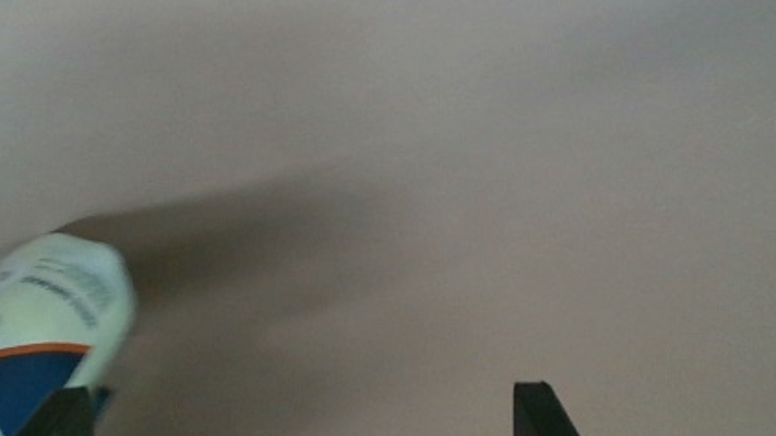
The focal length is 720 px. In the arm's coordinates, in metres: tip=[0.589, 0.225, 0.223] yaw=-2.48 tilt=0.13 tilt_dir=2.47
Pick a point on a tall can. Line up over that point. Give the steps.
Tall can: at (41, 327)
Spot straight below the gripper: (314, 146)
Gap right in the image: about -0.113 m
Gap up in the image: about -0.049 m
Image right, in the arm's axes = (cos(yaw), sin(yaw)) = (cos(-2.48), sin(-2.48)) = (-0.789, -0.614)
Image up, in the arm's axes = (-sin(yaw), cos(yaw)) = (0.614, -0.789)
Move = gap right * image right + gap up * image up = -0.113 * (-0.789, -0.614) + (-0.049) * (0.614, -0.789) = (0.059, 0.108) m
Target = tip + move = (0.589, 0.225) + (0.059, 0.108) = (0.648, 0.333) m
Distance to move = sqrt(0.059^2 + 0.108^2) = 0.123 m
Lined up already (within 0.02 m)? 0.123 >= 0.02, so no
